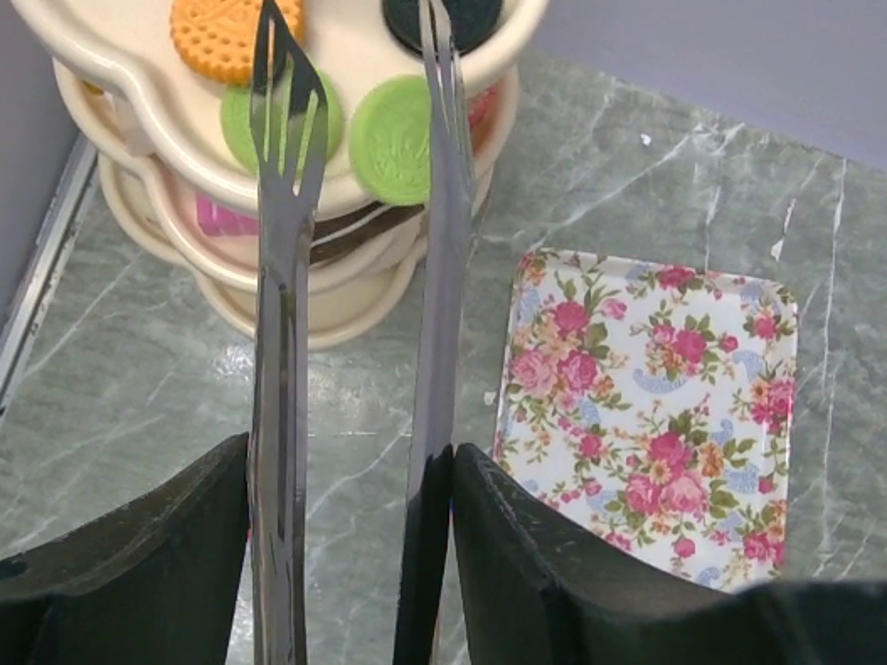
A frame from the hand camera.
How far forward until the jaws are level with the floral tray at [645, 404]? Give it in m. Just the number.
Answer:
0.211
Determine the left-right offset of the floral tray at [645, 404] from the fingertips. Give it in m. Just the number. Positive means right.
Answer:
+0.198
